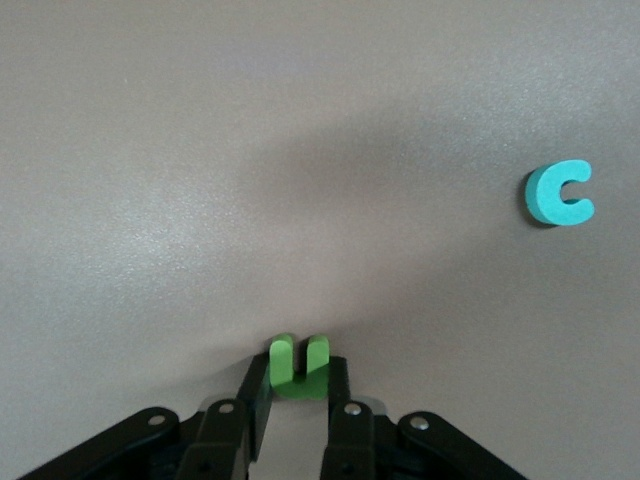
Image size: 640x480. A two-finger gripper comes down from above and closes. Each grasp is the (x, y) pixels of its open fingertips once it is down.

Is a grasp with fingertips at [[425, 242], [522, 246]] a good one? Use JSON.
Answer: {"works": false, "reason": "misses"}

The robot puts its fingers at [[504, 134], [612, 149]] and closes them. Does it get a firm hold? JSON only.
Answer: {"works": false, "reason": "slips"}

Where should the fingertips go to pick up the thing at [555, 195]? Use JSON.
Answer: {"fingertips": [[498, 196], [608, 191]]}

